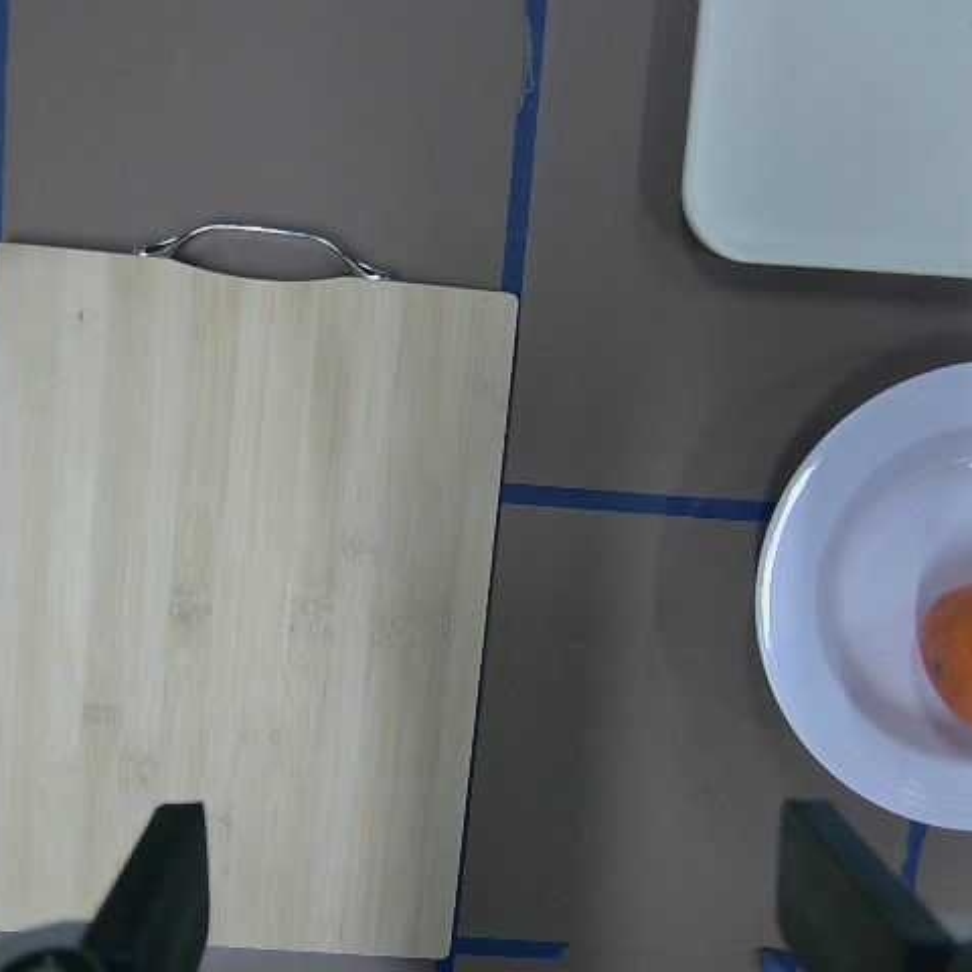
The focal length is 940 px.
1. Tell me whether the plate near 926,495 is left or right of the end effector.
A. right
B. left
A
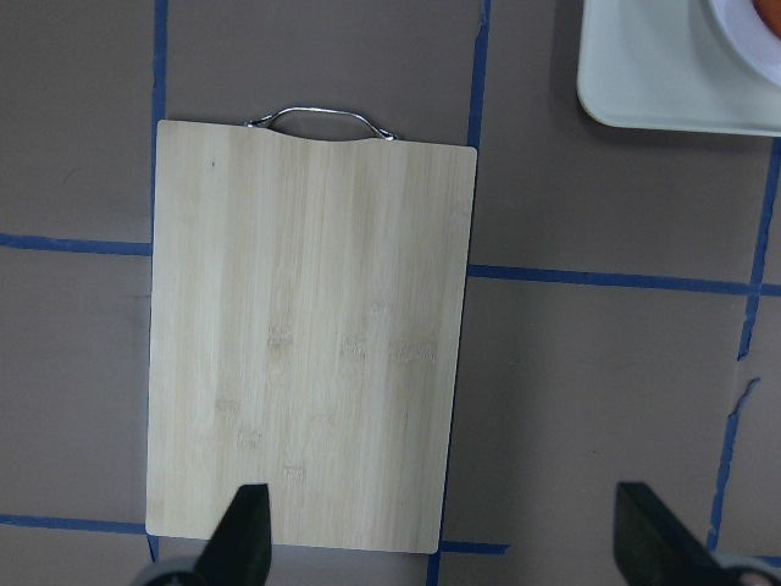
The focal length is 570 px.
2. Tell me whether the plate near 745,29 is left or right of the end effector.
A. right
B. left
A
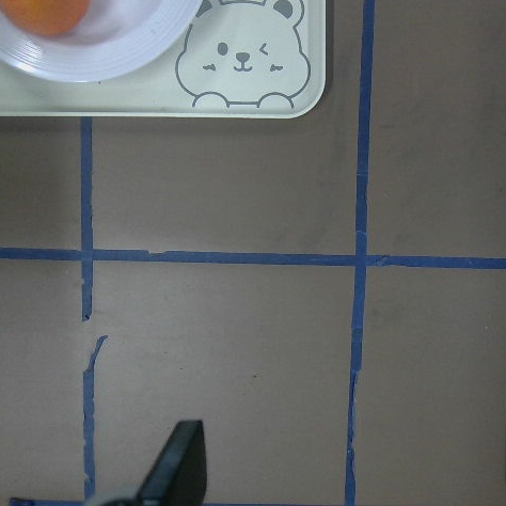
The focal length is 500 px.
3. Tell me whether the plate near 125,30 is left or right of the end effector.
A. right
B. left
B
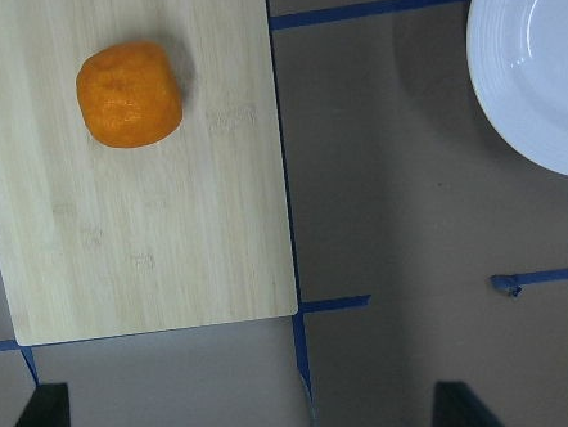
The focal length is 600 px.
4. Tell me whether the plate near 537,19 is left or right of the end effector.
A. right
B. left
A
